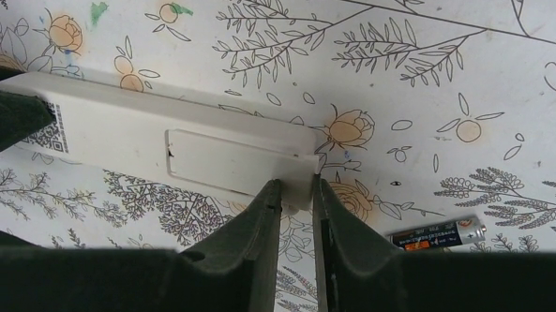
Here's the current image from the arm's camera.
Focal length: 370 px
(1) Determine whether the silver-ended battery is within 0.032 metres of the end-effector fingertips. Reply YES or NO.
Solution: NO.
